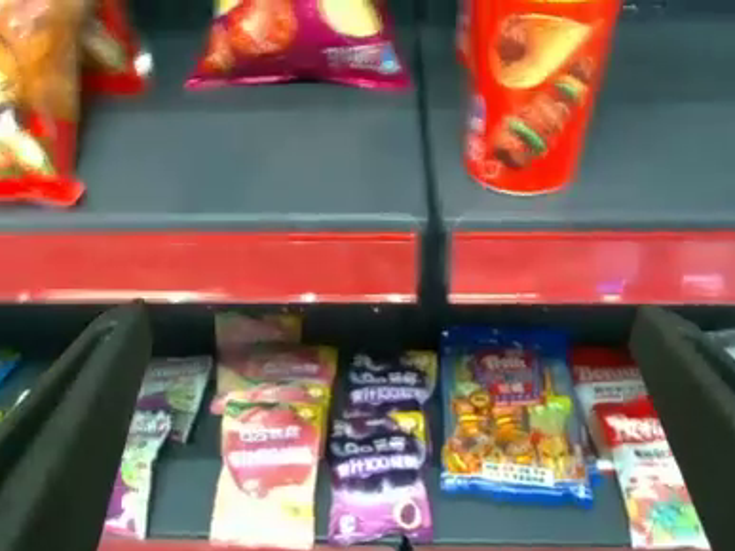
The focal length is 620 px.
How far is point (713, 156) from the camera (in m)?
0.377
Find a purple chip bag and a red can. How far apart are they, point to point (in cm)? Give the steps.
Purple chip bag: at (280, 38), depth ≈ 43.6 cm
Red can: at (542, 38), depth ≈ 29.8 cm
Difference in the image plane ≈ 15.9 cm
Depth difference = 43.6 − 29.8 = 13.8 cm
Distance = √(difference in the image plane² + depth difference²) = √(15.9² + 13.8²) = 21.1 cm
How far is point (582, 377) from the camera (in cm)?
75.8
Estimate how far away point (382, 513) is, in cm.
65.5
